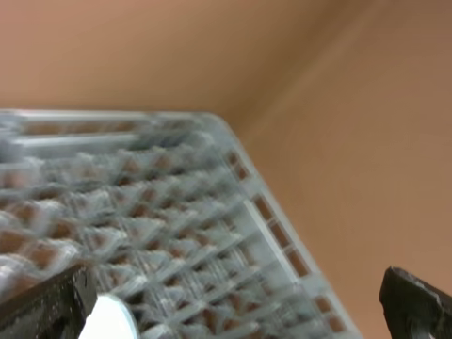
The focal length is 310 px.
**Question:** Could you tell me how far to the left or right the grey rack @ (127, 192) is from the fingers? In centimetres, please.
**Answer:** left 16.0 centimetres

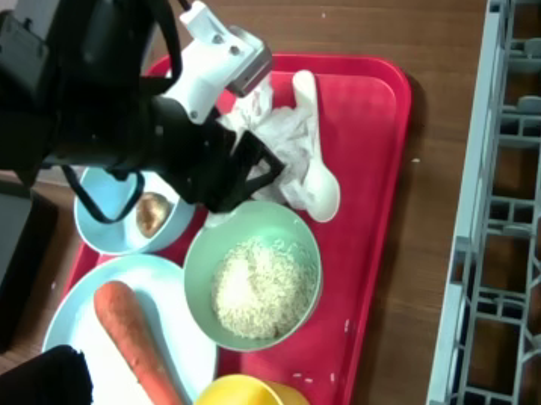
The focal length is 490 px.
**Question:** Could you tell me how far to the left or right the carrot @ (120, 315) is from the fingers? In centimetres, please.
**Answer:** left 17.1 centimetres

